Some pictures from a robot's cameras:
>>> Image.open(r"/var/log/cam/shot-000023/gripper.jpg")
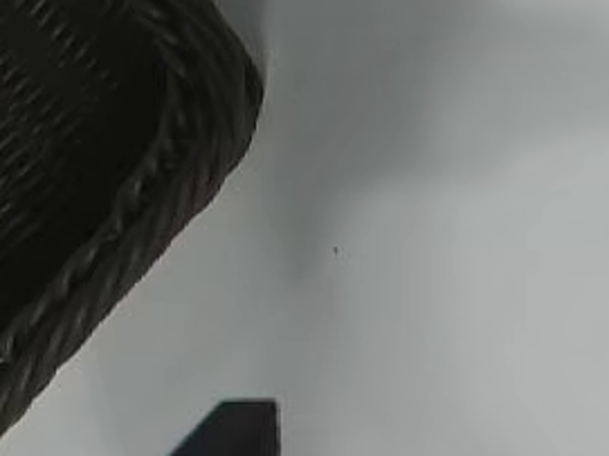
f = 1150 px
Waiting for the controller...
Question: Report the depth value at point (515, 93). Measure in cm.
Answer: 32

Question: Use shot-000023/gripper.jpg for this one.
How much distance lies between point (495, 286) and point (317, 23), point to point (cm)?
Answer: 10

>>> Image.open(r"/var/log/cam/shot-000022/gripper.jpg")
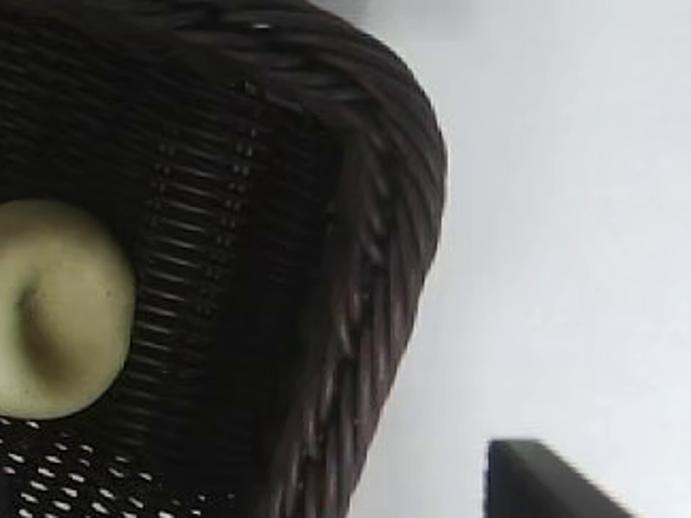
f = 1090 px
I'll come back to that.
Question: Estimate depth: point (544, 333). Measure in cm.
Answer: 31

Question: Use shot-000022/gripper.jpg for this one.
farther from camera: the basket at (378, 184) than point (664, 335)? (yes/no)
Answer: no

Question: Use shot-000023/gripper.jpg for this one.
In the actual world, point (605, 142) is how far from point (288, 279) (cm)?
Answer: 10

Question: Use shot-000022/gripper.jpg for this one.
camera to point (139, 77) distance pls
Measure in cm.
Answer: 31

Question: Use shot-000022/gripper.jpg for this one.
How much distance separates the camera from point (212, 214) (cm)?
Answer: 31

